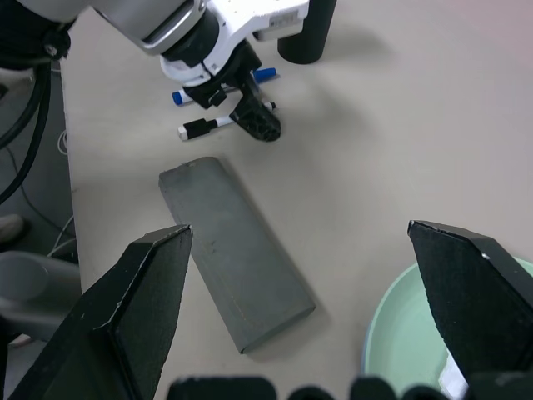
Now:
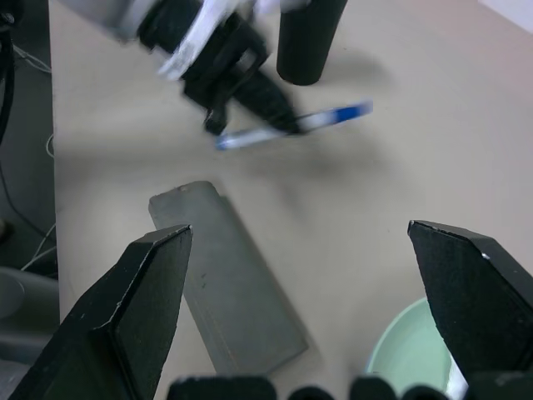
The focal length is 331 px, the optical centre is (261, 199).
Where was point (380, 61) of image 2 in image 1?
[380, 36]
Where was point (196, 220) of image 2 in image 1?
[204, 193]
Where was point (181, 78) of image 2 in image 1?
moved
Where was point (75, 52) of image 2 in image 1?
[81, 42]
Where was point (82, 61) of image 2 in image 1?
[88, 51]
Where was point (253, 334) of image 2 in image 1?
[261, 295]
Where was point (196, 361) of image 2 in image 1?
[208, 321]
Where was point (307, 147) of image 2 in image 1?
[309, 121]
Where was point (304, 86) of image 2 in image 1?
[305, 64]
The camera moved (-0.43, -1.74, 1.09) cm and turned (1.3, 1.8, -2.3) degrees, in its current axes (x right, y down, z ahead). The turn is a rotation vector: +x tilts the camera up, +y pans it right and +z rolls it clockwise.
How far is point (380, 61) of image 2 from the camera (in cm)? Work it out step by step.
Match in image 1: (380, 36)
Lens distortion: small
With the camera's turn undone = (380, 36) rotated by (-1.3, -1.8, 2.3) degrees = (373, 52)
Disparity in y = 52 - 61 = -9 px, too small to triangulate
Depth by eye ≈ 43.1 cm
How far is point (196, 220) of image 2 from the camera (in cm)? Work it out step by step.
Match in image 1: (204, 193)
Lens distortion: small
With the camera's turn undone = (204, 193) rotated by (-1.3, -1.8, 2.3) degrees = (193, 198)
Disparity in y = 198 - 220 = -22 px
Pixels from centre = 198 - 199 = -1 px
Depth = (focal length · move down - pixels from centre · move ahead) / disparity = (331 · (-1.74) - (-1) · 1.09) / (-22) = (-575.94 - (-1.09)) / (-22) = -574.85 / (-22) = 26.1 cm
